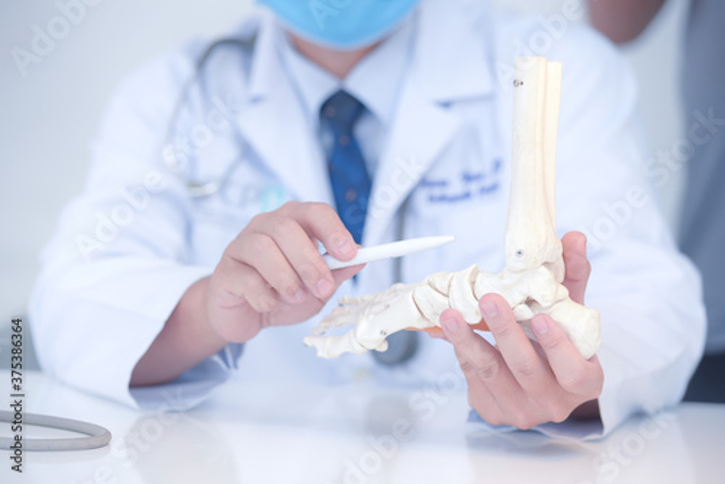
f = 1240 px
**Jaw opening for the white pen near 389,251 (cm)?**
Approximately 1.1 cm.

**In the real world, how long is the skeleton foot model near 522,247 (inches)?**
Probably 11.2 in.

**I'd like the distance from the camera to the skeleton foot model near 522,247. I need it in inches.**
Approximately 37.1 in.

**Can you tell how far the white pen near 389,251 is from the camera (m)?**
The white pen near 389,251 sits about 0.972 m away.

